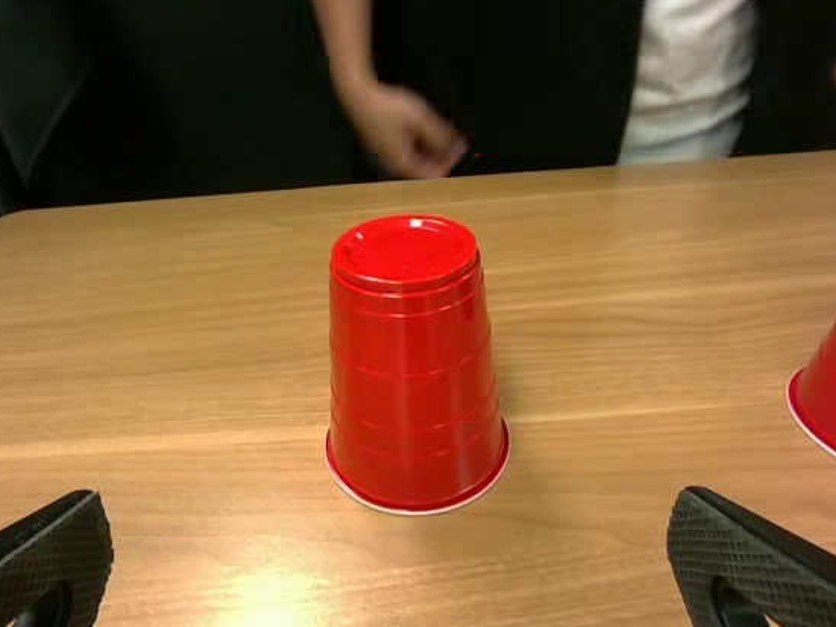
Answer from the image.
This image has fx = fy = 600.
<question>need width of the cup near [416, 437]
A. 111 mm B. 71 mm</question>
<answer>B.</answer>
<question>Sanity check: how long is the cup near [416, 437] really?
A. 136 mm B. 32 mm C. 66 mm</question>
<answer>A.</answer>
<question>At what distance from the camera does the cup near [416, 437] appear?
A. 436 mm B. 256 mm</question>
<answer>B.</answer>
